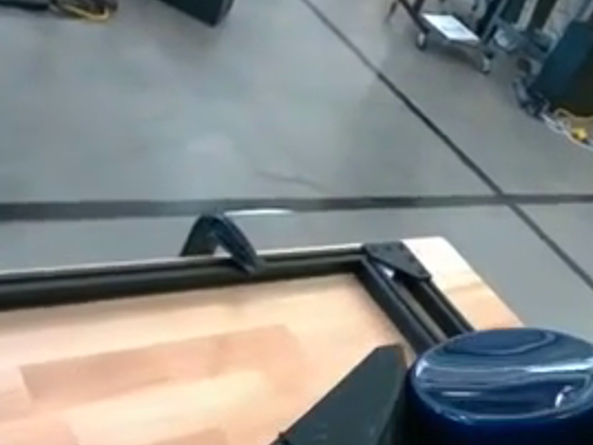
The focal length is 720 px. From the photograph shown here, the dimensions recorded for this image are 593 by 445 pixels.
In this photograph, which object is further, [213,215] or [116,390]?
[213,215]

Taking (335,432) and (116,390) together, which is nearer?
(335,432)

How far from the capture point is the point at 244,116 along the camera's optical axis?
2986mm

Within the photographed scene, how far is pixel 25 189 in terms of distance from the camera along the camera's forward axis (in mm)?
2131

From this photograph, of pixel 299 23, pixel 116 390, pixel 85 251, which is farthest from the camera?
pixel 299 23

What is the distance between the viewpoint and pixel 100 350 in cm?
56.9

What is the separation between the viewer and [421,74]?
420.6cm

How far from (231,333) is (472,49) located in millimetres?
4373

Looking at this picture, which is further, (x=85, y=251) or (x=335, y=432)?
(x=85, y=251)

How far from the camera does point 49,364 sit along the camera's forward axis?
1.779ft

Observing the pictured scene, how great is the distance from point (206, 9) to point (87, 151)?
4.559ft

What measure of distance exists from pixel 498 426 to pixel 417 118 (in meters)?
3.76

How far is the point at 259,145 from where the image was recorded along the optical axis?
2866 mm

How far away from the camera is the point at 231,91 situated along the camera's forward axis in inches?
122.80

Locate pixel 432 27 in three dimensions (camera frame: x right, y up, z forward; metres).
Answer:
(0.866, 1.235, 4.526)

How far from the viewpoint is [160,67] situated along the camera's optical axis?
3021 mm

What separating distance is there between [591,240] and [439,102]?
1164mm

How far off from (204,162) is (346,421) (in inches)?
100.46

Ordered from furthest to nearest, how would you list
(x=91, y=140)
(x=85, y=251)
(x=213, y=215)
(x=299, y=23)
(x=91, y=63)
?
(x=299, y=23) → (x=91, y=63) → (x=91, y=140) → (x=85, y=251) → (x=213, y=215)

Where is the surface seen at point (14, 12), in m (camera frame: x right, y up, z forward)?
(-1.003, 0.762, 2.892)

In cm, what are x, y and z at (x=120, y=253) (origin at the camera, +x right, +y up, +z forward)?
(-46.2, -8.7, 206.7)

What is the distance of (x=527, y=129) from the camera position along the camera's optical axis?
13.992 feet

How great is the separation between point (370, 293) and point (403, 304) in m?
0.04
